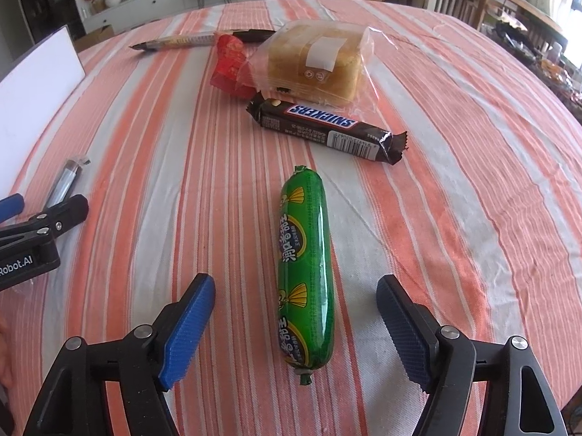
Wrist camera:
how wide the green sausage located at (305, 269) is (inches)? It's about 0.9 in across.
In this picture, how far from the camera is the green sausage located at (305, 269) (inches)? Roughly 4.0 in.
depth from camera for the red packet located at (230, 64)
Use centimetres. Somewhere near 19.2 cm.
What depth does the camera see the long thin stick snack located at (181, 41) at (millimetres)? 272 mm.
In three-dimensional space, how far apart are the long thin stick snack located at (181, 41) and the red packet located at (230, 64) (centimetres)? roughly 15.8 cm
